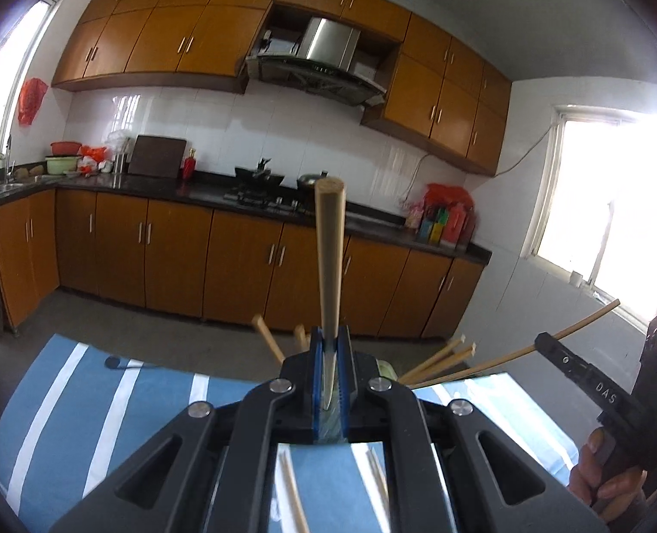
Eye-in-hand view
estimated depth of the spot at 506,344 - 1.506m
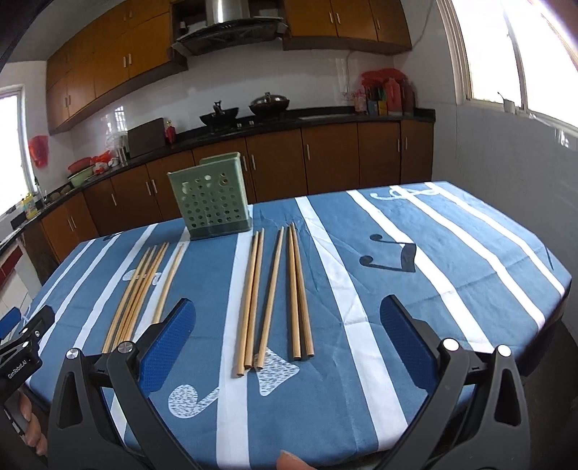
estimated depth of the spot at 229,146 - 1.380m
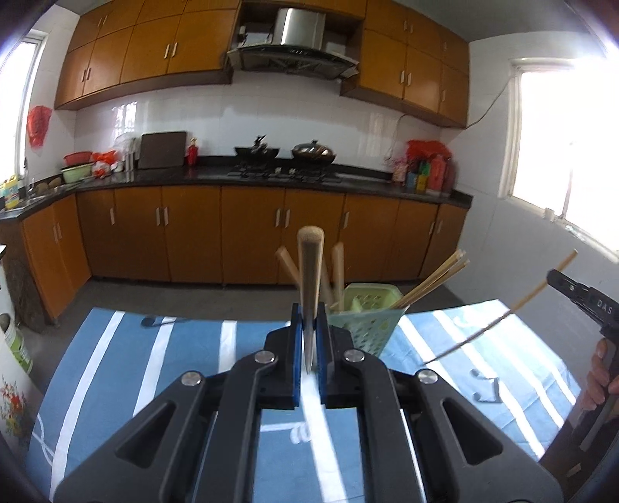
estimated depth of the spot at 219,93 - 1.475m
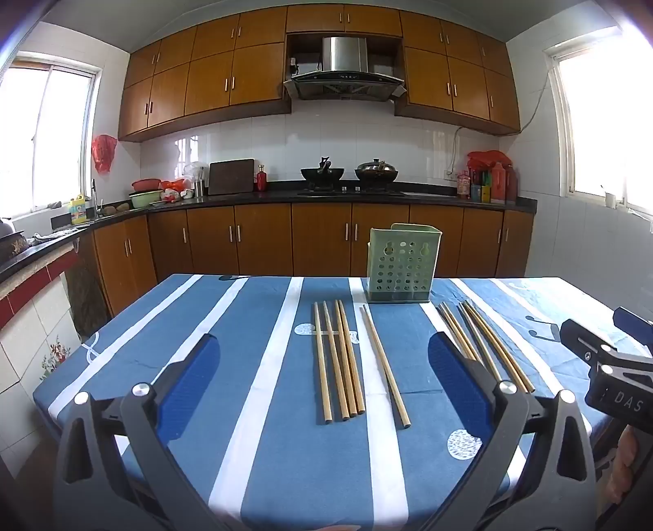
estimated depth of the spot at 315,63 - 1.676m
